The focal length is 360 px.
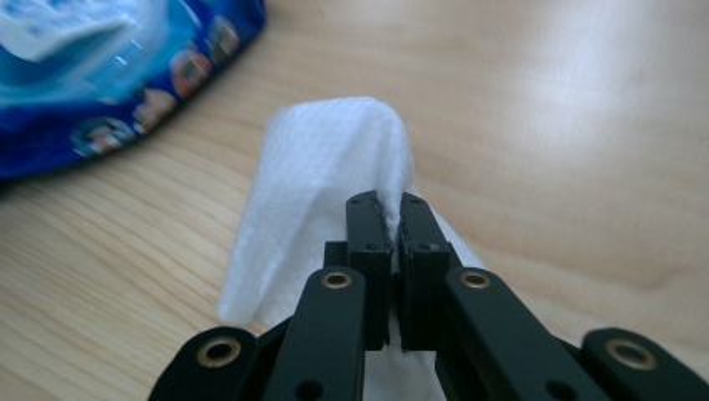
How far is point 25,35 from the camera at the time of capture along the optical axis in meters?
0.15

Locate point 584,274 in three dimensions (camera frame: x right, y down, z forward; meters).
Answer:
(0.073, 0.023, 0.114)

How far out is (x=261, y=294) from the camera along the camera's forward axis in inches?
3.96

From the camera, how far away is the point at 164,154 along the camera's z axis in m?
0.16

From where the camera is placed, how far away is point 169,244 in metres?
0.13

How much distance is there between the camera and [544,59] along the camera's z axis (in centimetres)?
17.8

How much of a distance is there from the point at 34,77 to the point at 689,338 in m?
0.26

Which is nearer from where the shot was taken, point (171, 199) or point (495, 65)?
point (171, 199)

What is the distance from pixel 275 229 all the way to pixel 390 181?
3.8 cm

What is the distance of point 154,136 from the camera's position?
163mm

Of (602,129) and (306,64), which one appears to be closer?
(602,129)

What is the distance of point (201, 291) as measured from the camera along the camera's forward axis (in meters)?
0.12

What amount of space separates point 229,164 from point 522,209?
11.5 centimetres

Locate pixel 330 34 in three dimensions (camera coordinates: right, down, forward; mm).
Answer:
(-13, -93, 202)

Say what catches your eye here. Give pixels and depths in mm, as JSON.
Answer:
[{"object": "blue wipe packet", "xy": [101, 76], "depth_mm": 166}, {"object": "folded white wipe", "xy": [323, 189], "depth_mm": 112}]

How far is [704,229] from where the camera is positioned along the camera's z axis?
0.394ft

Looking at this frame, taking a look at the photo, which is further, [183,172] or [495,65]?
[495,65]

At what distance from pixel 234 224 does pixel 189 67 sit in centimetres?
7.8
